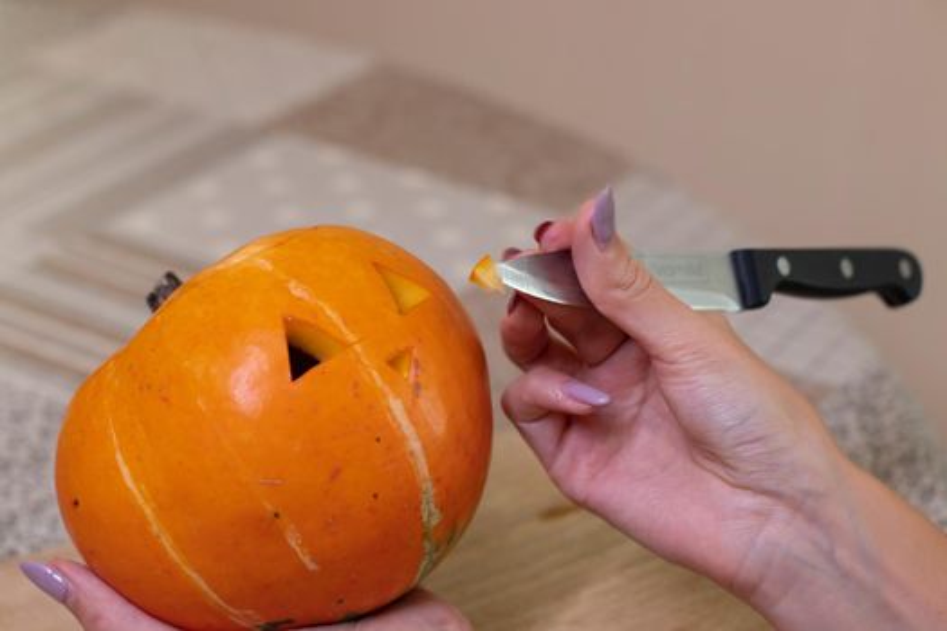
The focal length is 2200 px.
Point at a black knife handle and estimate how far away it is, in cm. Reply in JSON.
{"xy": [827, 274], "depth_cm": 102.9}
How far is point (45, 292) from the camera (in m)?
1.247
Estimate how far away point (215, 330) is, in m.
0.882
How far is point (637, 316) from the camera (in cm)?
93.8
